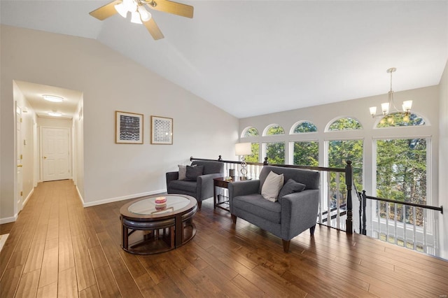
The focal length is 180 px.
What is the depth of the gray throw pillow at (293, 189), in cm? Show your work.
Endpoints: (277, 199), (305, 185)
True span ≈ 39.7 cm
Span in pixels = √((305 - 277)² + (199 - 185)²) = 31 px
Distance = focal length · true span / span in pixels = 180 · 39.7 / 31 = 230.5 cm
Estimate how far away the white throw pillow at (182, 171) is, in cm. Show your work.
Endpoints: (182, 164), (182, 179)
True span ≈ 34.6 cm
Span in pixels = 179 - 164 = 15 px
Distance = focal length · true span / span in pixels = 180 · 34.6 / 15 = 415.2 cm
